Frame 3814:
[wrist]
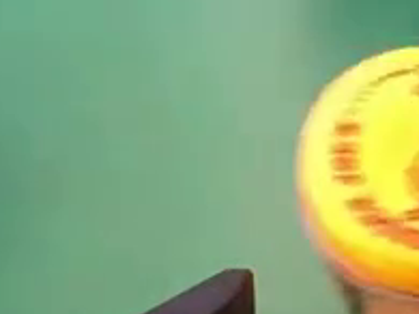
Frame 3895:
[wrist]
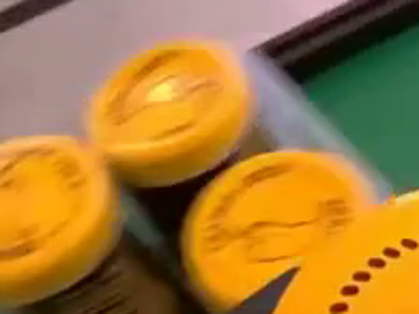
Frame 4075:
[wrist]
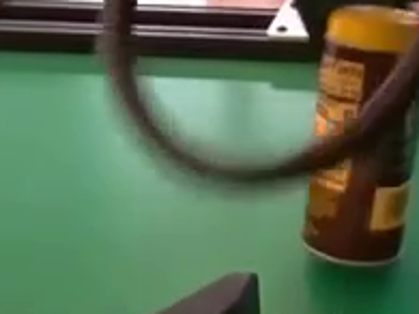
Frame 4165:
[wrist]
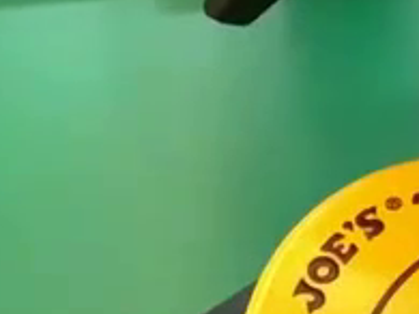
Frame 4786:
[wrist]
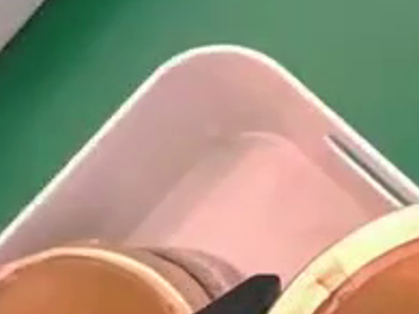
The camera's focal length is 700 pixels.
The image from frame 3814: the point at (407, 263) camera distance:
127 mm
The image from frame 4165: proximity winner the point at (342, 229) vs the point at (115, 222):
the point at (342, 229)
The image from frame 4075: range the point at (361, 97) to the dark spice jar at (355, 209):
50 mm
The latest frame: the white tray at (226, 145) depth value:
273 mm
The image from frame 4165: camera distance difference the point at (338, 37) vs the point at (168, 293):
50 mm
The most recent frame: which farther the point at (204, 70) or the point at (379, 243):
the point at (204, 70)
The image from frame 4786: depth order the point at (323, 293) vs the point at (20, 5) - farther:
the point at (20, 5)
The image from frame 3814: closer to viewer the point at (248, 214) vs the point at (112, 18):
the point at (248, 214)
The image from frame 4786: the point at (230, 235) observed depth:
272 mm
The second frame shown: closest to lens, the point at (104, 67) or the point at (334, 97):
the point at (334, 97)
